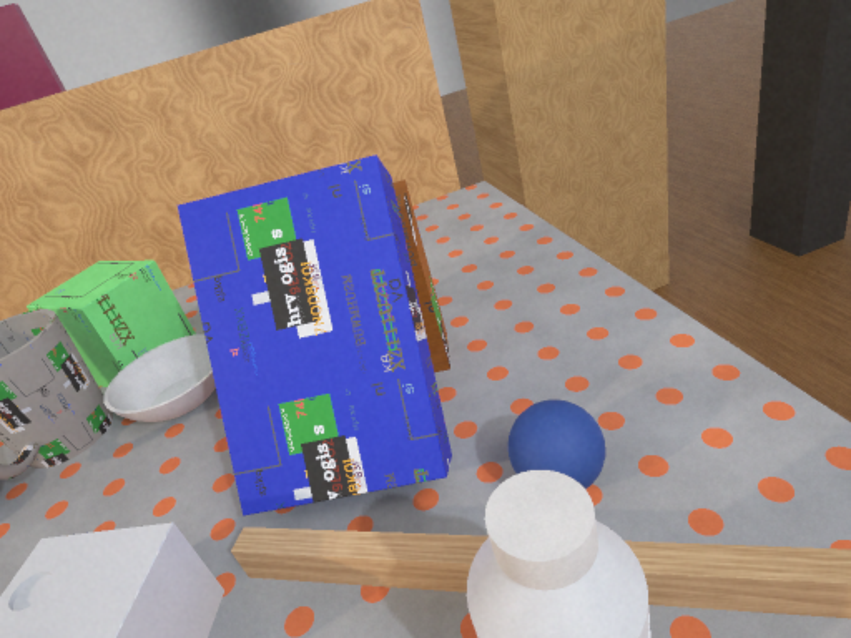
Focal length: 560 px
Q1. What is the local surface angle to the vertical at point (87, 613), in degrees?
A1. 90°

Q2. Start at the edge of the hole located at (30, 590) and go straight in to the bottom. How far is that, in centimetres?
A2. 0.3 cm

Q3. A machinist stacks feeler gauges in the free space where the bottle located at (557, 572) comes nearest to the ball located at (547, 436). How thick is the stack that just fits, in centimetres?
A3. 5.6 cm

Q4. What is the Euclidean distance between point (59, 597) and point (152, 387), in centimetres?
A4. 24.3 cm

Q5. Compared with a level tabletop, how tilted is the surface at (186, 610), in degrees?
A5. 90°

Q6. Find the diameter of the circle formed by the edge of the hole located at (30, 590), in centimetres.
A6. 1.9 cm

